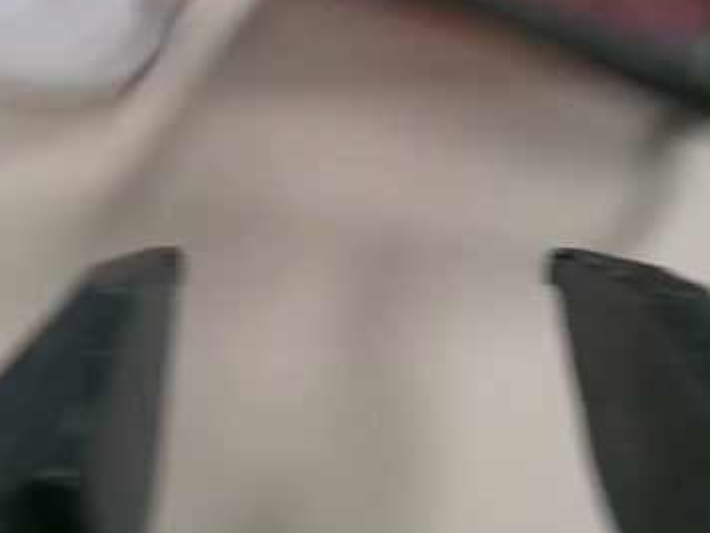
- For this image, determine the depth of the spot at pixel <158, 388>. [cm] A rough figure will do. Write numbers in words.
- Nine centimetres
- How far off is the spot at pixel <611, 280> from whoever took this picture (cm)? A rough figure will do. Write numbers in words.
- Nine centimetres
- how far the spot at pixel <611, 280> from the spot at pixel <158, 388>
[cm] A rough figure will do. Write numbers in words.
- Five centimetres
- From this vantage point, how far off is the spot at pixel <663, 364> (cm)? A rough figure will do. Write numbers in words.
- Eight centimetres
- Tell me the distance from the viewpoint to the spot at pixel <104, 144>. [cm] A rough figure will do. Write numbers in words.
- Twenty-three centimetres
